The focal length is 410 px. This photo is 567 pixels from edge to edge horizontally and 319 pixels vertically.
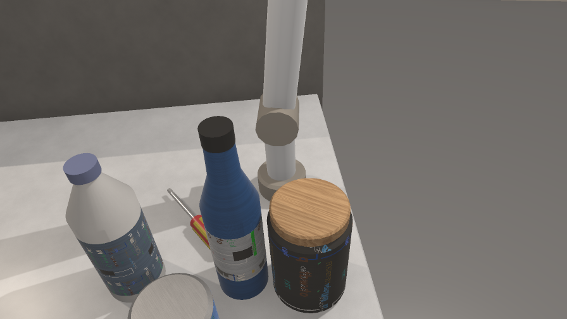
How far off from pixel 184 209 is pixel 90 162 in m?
0.204

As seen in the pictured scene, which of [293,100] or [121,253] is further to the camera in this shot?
[293,100]

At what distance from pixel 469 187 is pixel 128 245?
4.464 feet

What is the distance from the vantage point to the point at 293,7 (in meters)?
0.405

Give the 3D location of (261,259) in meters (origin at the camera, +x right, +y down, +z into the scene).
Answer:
(-0.025, 0.110, 0.445)

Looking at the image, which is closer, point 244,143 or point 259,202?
point 259,202

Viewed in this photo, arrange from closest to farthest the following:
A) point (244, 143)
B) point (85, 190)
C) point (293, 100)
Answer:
1. point (85, 190)
2. point (293, 100)
3. point (244, 143)

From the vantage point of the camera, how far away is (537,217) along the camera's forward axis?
1375 mm

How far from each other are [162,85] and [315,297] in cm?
49.6

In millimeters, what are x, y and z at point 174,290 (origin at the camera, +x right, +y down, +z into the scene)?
(-98, 118, 364)

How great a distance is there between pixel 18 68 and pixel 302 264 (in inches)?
24.45

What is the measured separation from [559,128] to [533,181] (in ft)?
1.284

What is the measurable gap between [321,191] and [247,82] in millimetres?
407

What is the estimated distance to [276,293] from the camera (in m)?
0.478

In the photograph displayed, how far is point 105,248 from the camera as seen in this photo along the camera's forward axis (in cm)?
40.7

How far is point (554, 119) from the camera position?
1.766m

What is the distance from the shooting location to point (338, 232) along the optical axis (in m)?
0.376

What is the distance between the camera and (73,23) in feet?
2.157

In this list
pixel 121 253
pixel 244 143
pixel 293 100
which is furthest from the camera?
pixel 244 143

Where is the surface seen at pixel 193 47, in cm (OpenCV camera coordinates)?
(-15.6, -19.4, 70.5)

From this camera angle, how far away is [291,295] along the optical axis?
43.7 centimetres

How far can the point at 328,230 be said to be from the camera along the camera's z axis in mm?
373
